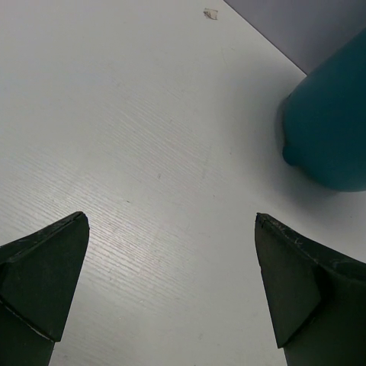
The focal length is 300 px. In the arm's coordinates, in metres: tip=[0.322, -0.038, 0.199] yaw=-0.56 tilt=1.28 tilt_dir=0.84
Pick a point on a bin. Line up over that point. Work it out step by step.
Bin: at (362, 114)
Spot straight below the gripper: (88, 258)
Gap right in the image ≈ 0.262 m
Gap up in the image ≈ 0.163 m
Image right, in the arm's axes = (cos(yaw), sin(yaw)) = (cos(-0.56), sin(-0.56)) = (0.847, -0.531)
Image up, in the arm's axes = (-sin(yaw), cos(yaw)) = (0.531, 0.847)
Move = gap right × image right + gap up × image up = 0.262 × (0.847, -0.531) + 0.163 × (0.531, 0.847) = (0.308, -0.001) m
Goal = tip + move = (0.322, -0.038) + (0.308, -0.001) = (0.630, -0.039) m
Length of the move = √(0.308² + (-0.001)²) = 0.308 m
Lined up before the move (within 0.02 m)? 0.308 ≥ 0.02, so no
